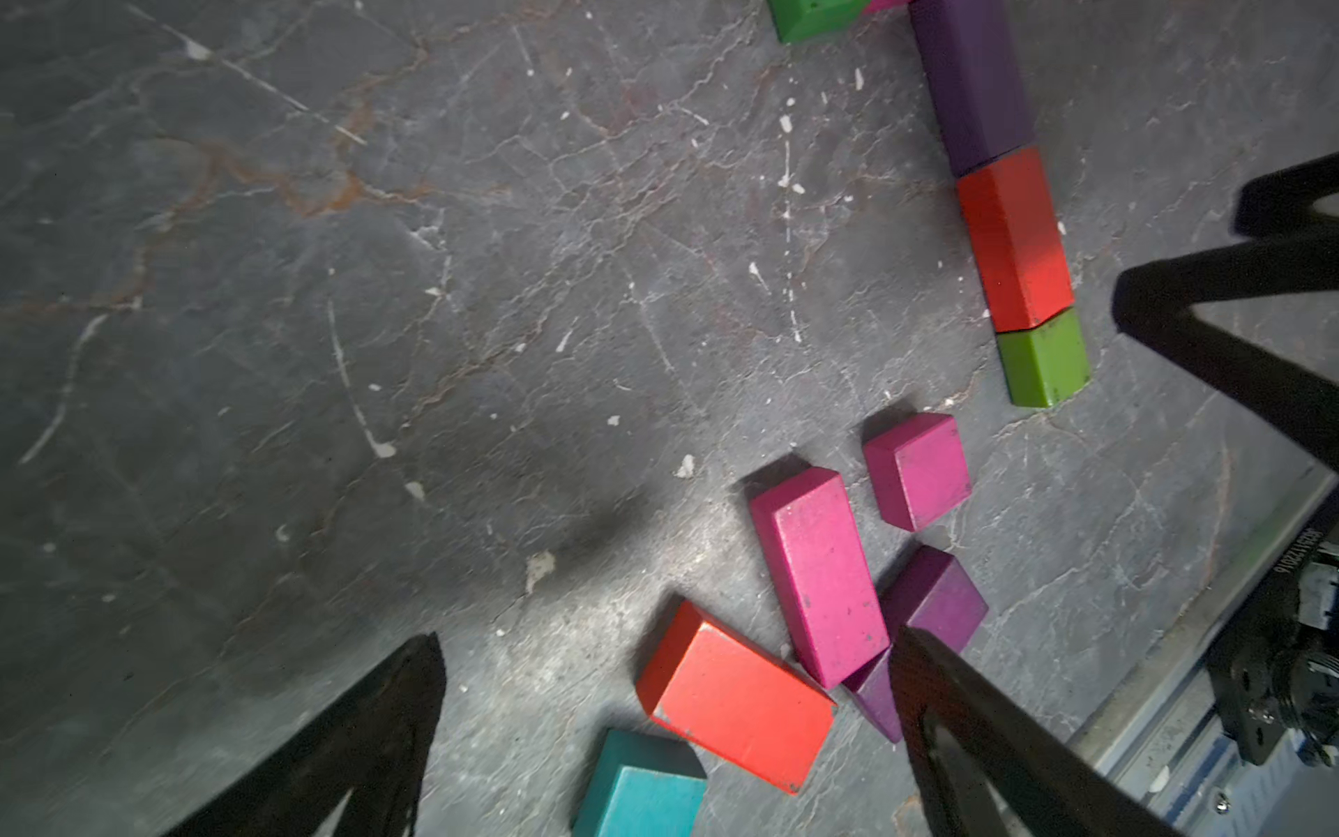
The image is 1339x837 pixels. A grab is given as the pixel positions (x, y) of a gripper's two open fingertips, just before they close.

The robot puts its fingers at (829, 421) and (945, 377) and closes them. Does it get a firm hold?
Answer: No

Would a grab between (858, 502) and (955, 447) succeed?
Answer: Yes

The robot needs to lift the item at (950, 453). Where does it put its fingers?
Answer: [[898, 382], [942, 529]]

